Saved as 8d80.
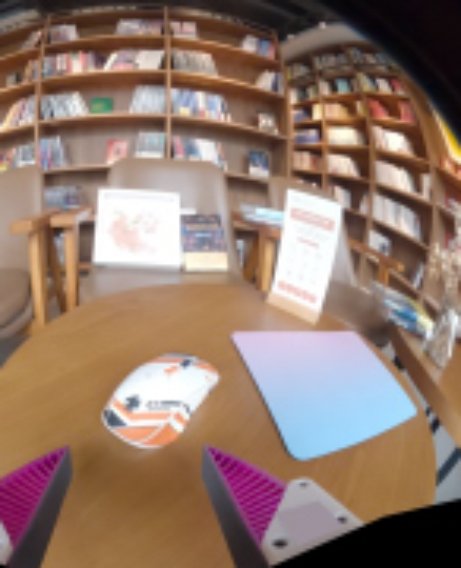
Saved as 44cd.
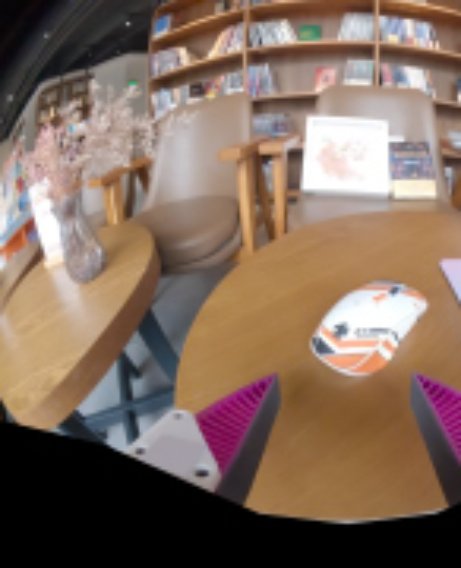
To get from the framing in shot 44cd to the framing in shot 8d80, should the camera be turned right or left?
right
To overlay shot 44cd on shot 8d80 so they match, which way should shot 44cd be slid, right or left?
left
